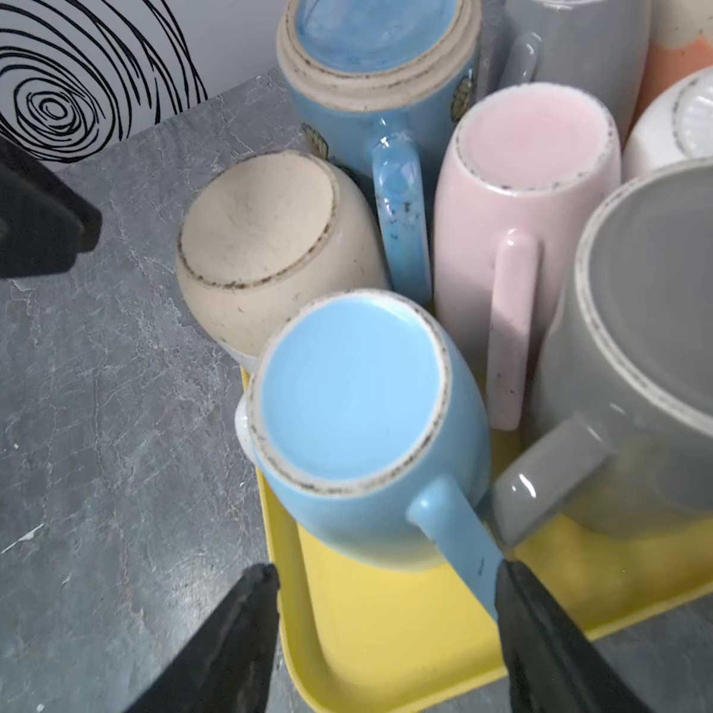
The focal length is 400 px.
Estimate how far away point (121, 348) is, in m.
0.27
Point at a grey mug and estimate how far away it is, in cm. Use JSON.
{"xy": [579, 43], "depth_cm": 16.7}
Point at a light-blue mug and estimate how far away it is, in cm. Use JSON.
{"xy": [377, 60], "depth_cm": 14.7}
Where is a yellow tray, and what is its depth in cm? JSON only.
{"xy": [389, 640], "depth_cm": 16.8}
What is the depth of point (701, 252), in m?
0.09
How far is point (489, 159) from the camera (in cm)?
13.4
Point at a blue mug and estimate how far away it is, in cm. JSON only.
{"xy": [361, 414], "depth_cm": 10.4}
